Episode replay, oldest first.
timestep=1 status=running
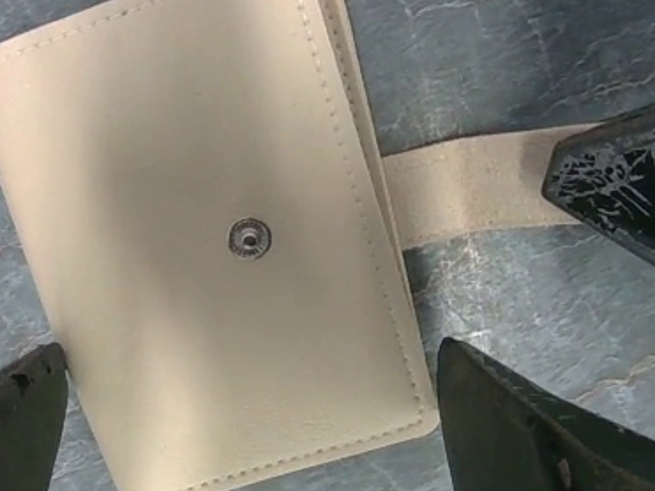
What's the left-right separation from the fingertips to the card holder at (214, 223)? left 7mm
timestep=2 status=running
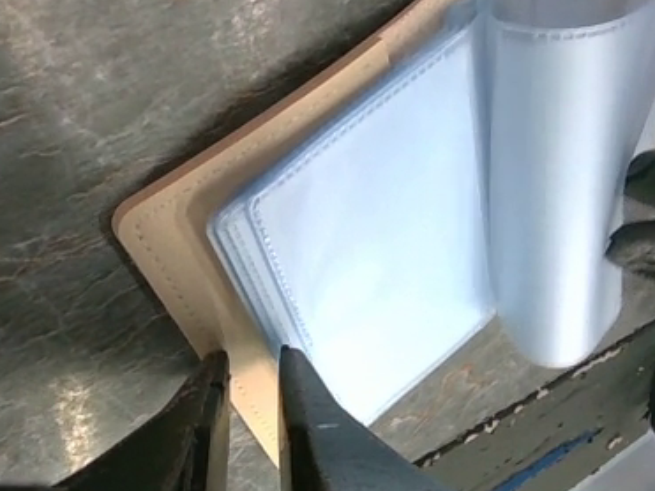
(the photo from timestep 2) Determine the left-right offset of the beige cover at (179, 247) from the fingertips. left 12mm
